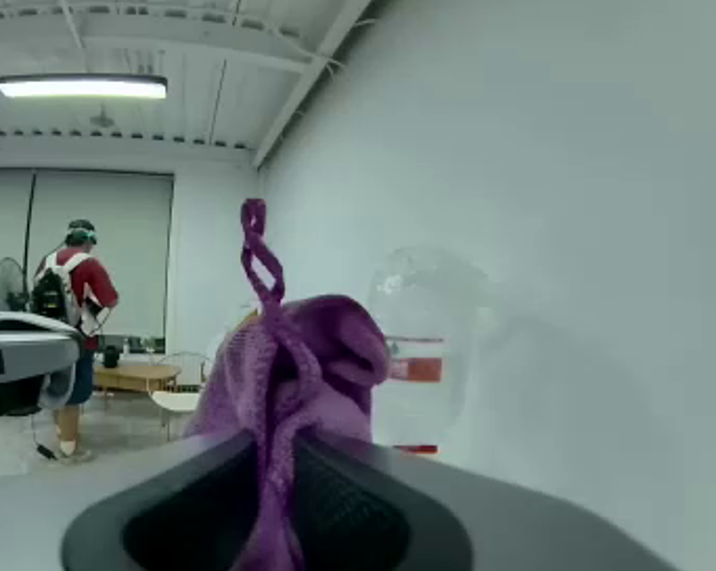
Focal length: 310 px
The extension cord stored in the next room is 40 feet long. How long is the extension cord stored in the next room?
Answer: The extension cord is 40 feet long.
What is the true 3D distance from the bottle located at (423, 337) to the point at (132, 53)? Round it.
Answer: The bottle located at (423, 337) and the point at (132, 53) sit about 269 cm from each other.
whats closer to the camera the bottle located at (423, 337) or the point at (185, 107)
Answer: Checking the bottle located at (423, 337) against the point at (185, 107), the one with less depth is the bottle located at (423, 337).
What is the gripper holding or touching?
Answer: It is holding a purple cloth with a twisted loop.
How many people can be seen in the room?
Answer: One person
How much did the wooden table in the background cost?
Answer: I can't tell the table's price from the photo.
